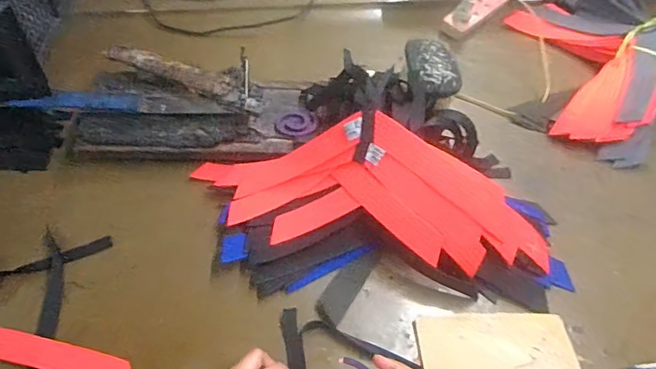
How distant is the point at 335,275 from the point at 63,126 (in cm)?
46.9

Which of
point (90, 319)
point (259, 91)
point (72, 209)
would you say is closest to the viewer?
point (90, 319)

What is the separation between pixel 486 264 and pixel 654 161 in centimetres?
31.6

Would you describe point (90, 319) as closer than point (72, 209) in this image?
Yes

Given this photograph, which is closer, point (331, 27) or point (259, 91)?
point (259, 91)

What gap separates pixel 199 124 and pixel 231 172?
87 mm

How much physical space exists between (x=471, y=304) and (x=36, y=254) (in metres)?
0.521

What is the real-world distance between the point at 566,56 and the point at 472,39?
0.150m

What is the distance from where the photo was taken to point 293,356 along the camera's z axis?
1.642 ft

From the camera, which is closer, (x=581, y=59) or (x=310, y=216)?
(x=310, y=216)

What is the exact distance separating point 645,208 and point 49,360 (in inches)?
28.60

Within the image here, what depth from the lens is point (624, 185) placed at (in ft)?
2.213

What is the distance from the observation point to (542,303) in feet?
1.849

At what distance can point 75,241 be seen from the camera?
57.1 cm

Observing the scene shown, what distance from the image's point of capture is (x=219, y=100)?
643mm

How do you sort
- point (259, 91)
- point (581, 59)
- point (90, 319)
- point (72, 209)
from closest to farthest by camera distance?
1. point (90, 319)
2. point (72, 209)
3. point (259, 91)
4. point (581, 59)

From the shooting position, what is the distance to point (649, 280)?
0.600 meters

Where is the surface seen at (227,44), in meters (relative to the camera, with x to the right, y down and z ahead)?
(-0.185, -0.251, 0.863)

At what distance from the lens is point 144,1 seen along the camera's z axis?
3.013 ft

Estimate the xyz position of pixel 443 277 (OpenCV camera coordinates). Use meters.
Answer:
(0.125, 0.105, 0.555)

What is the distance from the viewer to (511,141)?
730 mm

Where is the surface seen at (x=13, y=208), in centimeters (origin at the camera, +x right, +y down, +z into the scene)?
(-40.9, 3.1, 57.9)

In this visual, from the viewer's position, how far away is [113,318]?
0.519 metres
